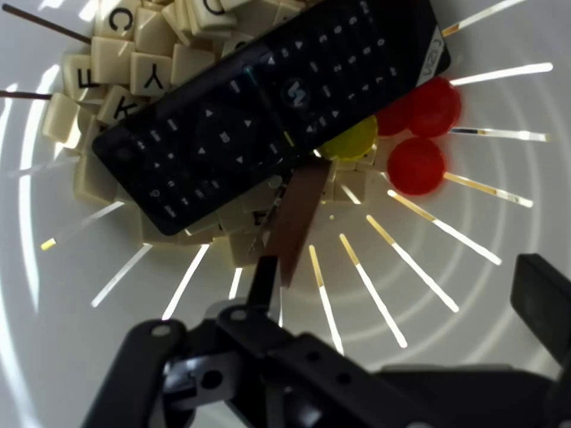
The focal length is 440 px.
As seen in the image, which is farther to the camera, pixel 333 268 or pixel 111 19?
pixel 333 268

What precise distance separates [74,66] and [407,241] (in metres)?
0.180

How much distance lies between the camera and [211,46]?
0.688ft

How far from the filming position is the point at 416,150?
23.2 centimetres

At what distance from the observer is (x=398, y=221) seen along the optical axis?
0.793ft

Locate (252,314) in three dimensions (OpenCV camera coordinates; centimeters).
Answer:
(-0.9, 2.6, 11.5)

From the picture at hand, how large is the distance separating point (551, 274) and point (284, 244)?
121 millimetres

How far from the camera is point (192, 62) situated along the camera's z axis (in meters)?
0.209

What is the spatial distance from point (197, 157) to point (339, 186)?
0.085m

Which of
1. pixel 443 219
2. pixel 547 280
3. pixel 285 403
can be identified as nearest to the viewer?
pixel 285 403

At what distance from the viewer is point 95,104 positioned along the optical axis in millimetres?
202

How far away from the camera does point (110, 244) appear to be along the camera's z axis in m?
0.219

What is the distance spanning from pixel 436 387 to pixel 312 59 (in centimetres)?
14.8

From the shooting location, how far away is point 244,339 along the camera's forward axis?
105 millimetres

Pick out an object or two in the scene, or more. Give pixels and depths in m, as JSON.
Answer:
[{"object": "black remote control", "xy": [219, 133], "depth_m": 0.195}, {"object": "yellow disc", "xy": [354, 140], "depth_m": 0.223}]

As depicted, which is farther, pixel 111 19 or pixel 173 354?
pixel 111 19

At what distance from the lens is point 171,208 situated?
0.669ft

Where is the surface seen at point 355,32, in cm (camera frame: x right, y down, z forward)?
(3.1, -7.9, 18.9)
